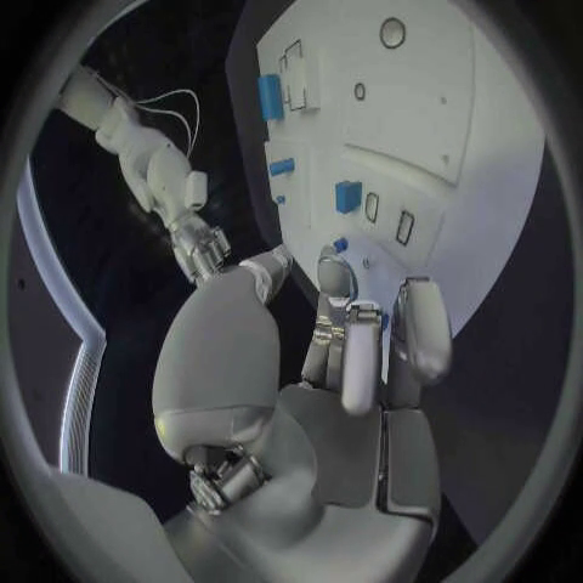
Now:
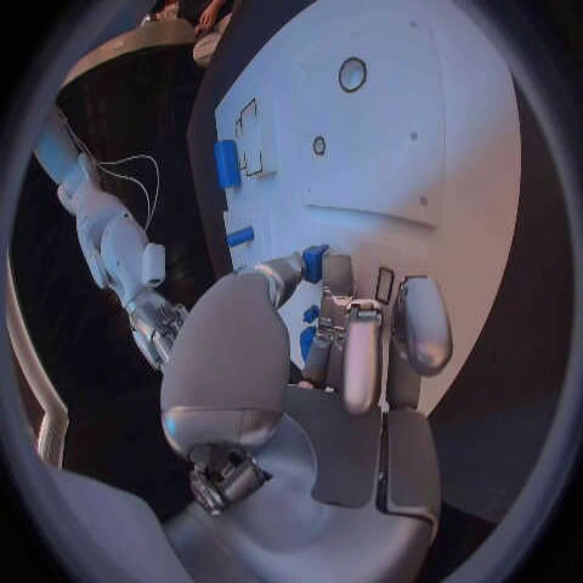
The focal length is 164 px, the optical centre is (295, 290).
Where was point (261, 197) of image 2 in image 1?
[303, 131]
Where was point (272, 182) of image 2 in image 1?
[315, 118]
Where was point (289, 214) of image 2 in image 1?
[329, 150]
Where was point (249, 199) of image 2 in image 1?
[291, 132]
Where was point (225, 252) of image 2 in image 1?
[264, 181]
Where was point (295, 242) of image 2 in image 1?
[332, 177]
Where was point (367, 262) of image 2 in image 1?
[392, 204]
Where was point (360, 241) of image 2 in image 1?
[388, 183]
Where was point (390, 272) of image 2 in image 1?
[411, 217]
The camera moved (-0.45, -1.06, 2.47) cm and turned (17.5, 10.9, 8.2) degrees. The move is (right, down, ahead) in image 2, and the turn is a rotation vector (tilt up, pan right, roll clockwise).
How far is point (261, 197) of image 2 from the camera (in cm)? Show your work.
Match in image 1: (303, 131)
Lens distortion: too large to triangulate
Estimated depth ≈ 20.0 cm
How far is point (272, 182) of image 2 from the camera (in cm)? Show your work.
Match in image 1: (315, 118)
Lens distortion: too large to triangulate
Estimated depth ≈ 17.6 cm
